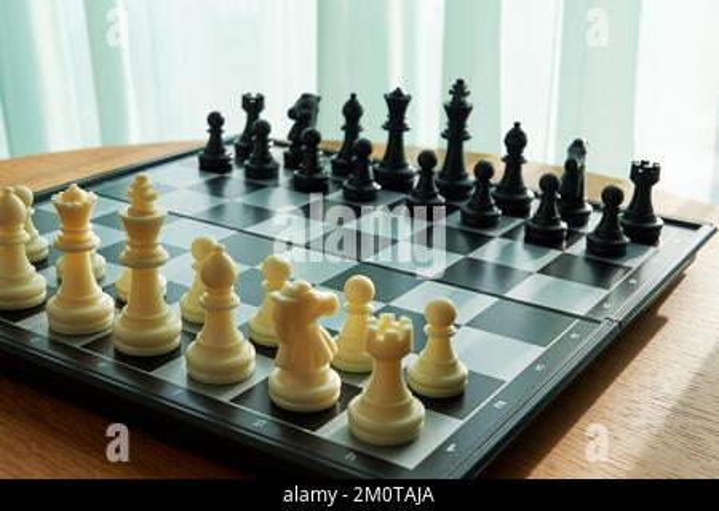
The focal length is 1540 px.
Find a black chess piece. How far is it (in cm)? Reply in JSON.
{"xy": [456, 150], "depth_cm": 79.4}
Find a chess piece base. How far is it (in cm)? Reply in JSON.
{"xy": [385, 422], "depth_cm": 52.1}
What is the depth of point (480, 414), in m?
0.541
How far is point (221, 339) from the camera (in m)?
0.565
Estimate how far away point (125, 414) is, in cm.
55.1
